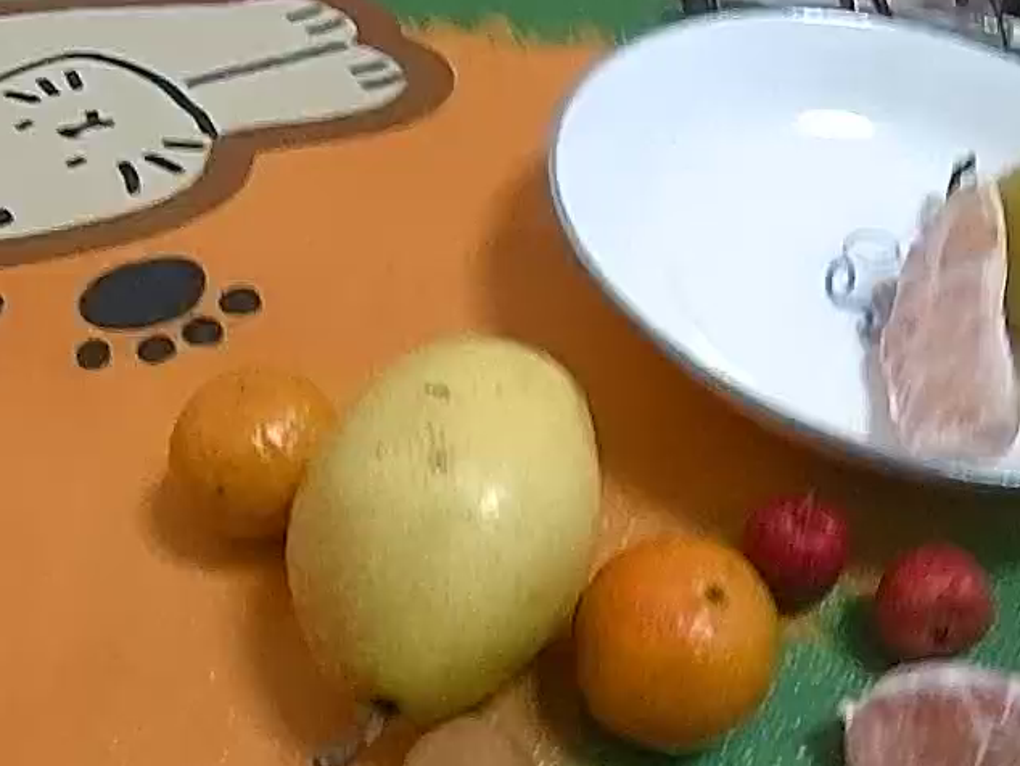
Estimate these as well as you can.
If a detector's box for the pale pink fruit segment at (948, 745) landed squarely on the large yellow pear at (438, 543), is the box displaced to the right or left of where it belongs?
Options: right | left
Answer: left
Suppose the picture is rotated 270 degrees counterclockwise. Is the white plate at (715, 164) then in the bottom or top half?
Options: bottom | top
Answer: bottom
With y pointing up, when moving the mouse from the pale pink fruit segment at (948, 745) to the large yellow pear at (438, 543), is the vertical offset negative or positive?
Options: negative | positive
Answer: positive
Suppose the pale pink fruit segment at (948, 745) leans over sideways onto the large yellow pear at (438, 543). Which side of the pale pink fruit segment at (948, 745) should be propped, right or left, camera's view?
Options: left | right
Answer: left
